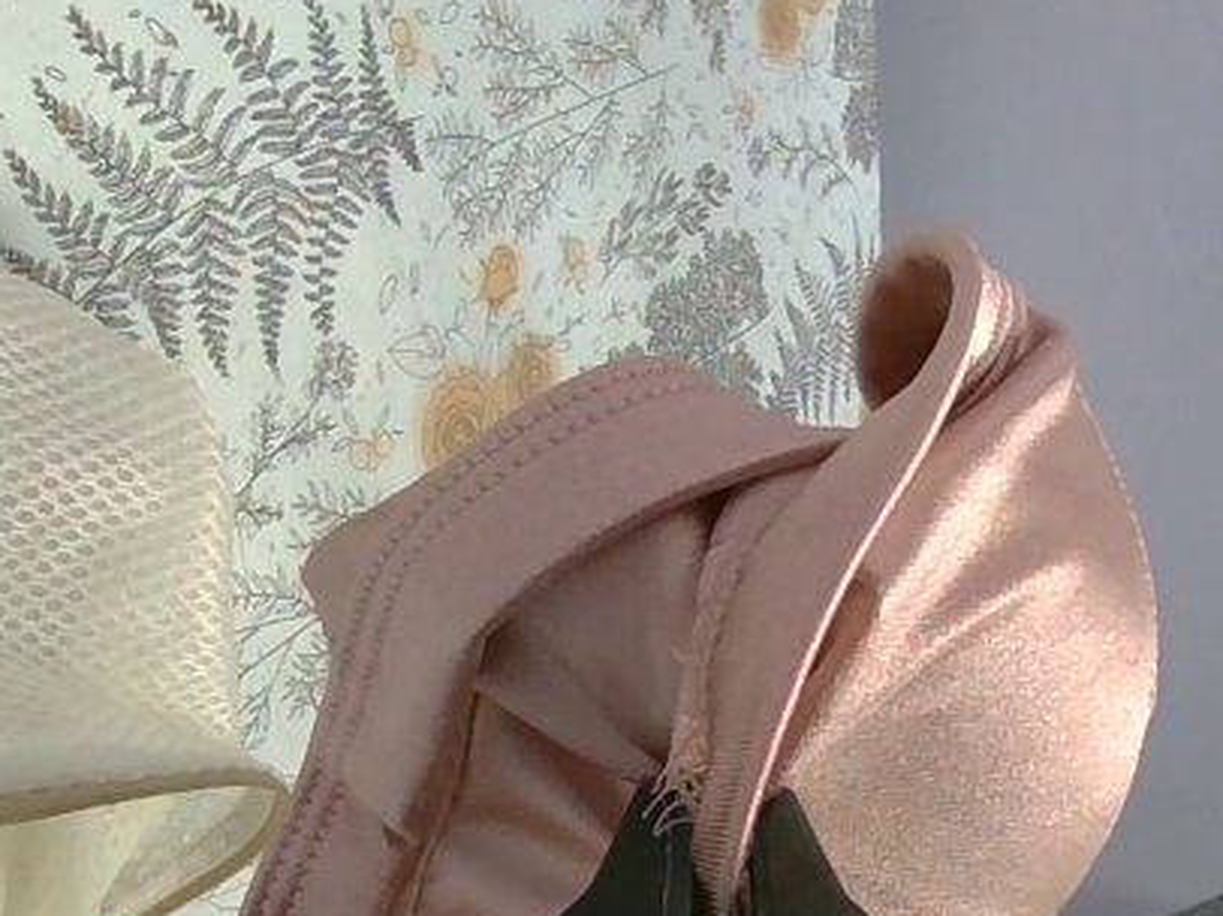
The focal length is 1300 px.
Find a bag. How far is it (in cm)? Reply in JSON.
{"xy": [727, 598], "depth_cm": 13.5}
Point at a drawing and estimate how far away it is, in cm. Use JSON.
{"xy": [248, 176], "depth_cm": 34.4}
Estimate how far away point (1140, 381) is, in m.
0.77
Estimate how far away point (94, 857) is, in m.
0.29
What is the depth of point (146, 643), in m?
0.30
